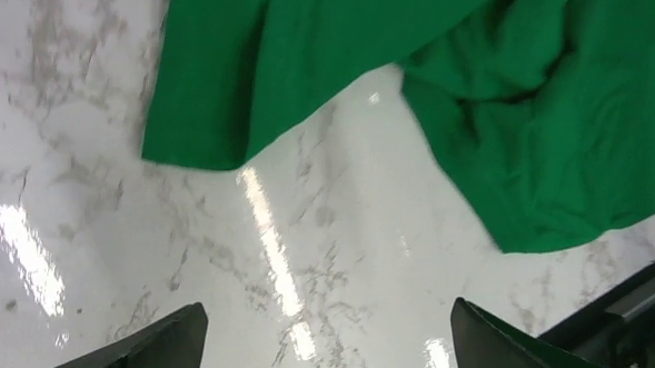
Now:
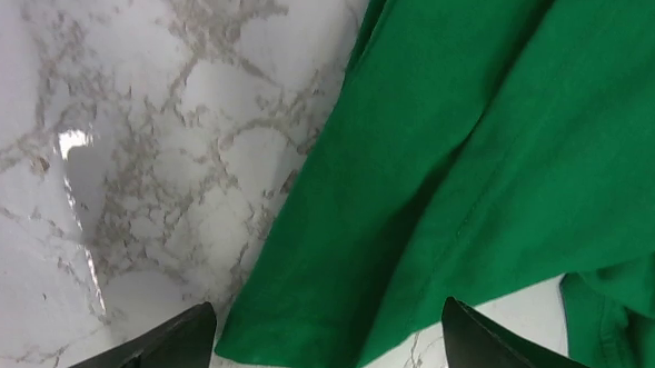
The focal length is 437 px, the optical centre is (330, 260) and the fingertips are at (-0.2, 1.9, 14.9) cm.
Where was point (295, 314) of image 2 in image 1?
[196, 124]
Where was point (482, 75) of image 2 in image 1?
out of view
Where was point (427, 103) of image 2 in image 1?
out of view
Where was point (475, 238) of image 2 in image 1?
[306, 37]
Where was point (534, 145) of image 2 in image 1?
out of view
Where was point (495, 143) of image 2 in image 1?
out of view
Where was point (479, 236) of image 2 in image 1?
[309, 34]
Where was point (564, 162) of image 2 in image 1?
out of view
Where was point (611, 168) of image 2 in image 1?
out of view
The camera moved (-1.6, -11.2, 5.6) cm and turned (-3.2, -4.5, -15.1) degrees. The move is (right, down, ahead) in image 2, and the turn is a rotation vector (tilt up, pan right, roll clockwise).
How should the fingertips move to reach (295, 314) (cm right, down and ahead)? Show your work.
Match in image 1: (196, 124)
Lens distortion: small
Without the rotation = (196, 124) rotated by (3.2, 4.5, 15.1) degrees = (273, 74)
Parallax in y = 74 - 314 = -240 px
Pixels from centre = 74 - 260 = -186 px
Depth = (focal length * move down - pixels from centre * move ahead) / parallax = (437 * (-11.2) - (-186) * 5.6) / (-240) = (-4894.4 - (-1041.6)) / (-240) = -3852.8 / (-240) = 16.1 cm
Right of the camera = (x - centre x) * depth / focal length = (295 - 330) * 16.1 / 437 = -1.3 cm
Down from the camera = (y - centre y) * depth / focal length = (314 - 260) * 16.1 / 437 = 2.0 cm
From the fingertips = (right, down, depth) - fingertips = (-1.3, 2.0, 16.1) - (-0.2, 1.9, 14.9) = (-1.1, 0.1, 1.2) cm
Would the fingertips close on that exact spot? maybe
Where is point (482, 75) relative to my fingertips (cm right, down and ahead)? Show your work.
Match in image 1: out of view, so can't triangulate
Depth by eye: about 13.9 cm
Right of the camera = (x - centre x) * depth / focal length = (482 - 330) * 13.9 / 437 = 4.8 cm
Down from the camera = (y - centre y) * depth / focal length = (75 - 260) * 13.9 / 437 = -5.9 cm
From the fingertips = (right, down, depth) - fingertips = (4.8, -5.9, 13.9) - (-0.2, 1.9, 14.9) = (5.0, -7.8, -1.0) cm
Would the fingertips close on that exact spot? no
